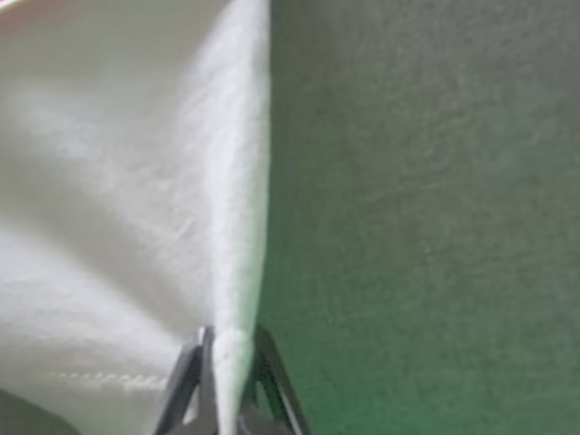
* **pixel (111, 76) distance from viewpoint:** 137 mm
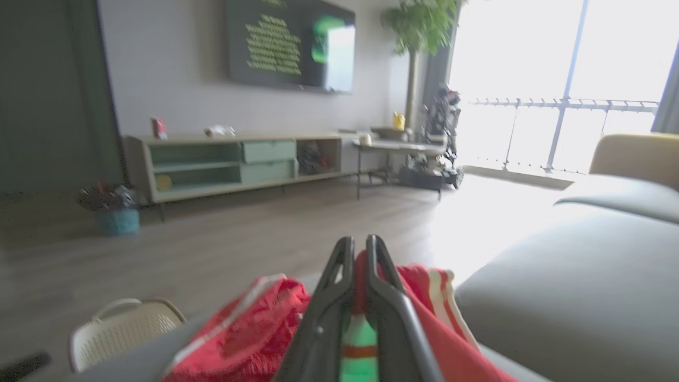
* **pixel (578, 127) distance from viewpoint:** 2833 mm
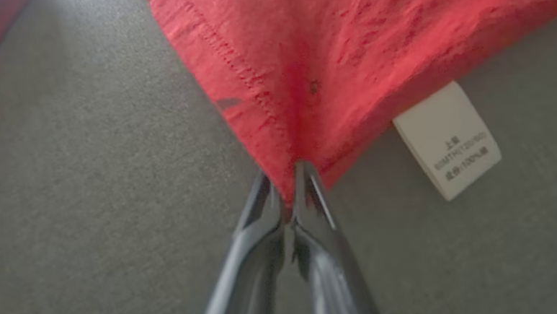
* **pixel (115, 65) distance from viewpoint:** 160 mm
